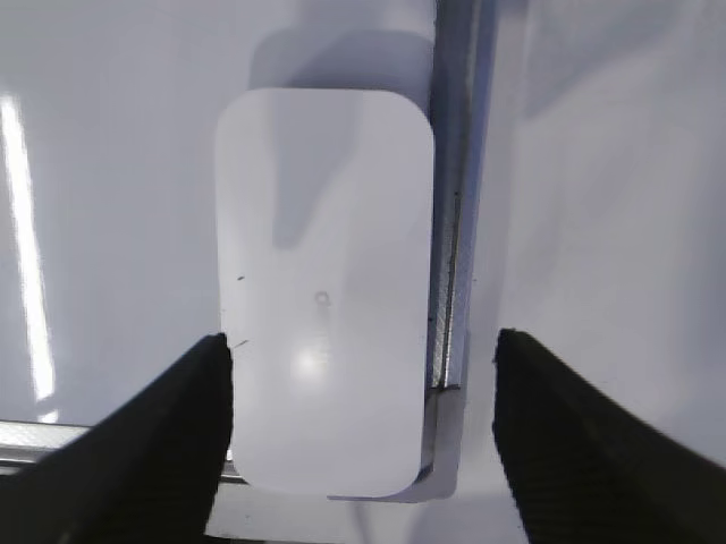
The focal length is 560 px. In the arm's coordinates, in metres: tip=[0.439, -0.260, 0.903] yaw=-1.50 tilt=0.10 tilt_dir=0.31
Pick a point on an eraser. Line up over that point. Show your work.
Eraser: at (327, 290)
Spot straight below the gripper: (361, 290)
Error right in the picture ≈ -0.010 m
Error up in the picture ≈ 0.000 m
Picture right, in the arm's axes = (cos(yaw), sin(yaw)) = (cos(-1.50), sin(-1.50)) = (0.071, -0.997)
Picture up, in the arm's axes = (-sin(yaw), cos(yaw)) = (0.997, 0.071)
Move = error right * picture right + error up * picture up = -0.010 * (0.071, -0.997) + 0.000 * (0.997, 0.071) = (-0.001, 0.010) m
Goal = tip + move = (0.439, -0.260) + (-0.001, 0.010) = (0.438, -0.250) m
Length of the move = sqrt((-0.001)^2 + 0.010^2) = 0.010 m
Lined up already (within 0.02 m)? 0.010 < 0.02, so yes
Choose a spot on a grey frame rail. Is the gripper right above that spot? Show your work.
Grey frame rail: at (453, 227)
Spot straight below the gripper: (361, 290)
Error right in the picture ≈ 0.031 m
Error up in the picture ≈ 0.011 m
Picture right, in the arm's axes = (cos(yaw), sin(yaw)) = (cos(-1.50), sin(-1.50)) = (0.071, -0.997)
Picture up, in the arm's axes = (-sin(yaw), cos(yaw)) = (0.997, 0.071)
Move = error right * picture right + error up * picture up = 0.031 * (0.071, -0.997) + 0.011 * (0.997, 0.071) = (0.013, -0.030) m
Goal = tip + move = (0.439, -0.260) + (0.013, -0.030) = (0.452, -0.290) m
Length of the move = sqrt(0.013^2 + (-0.030)^2) = 0.033 m
Lined up (within 0.02 m)? 0.033 >= 0.02, so no
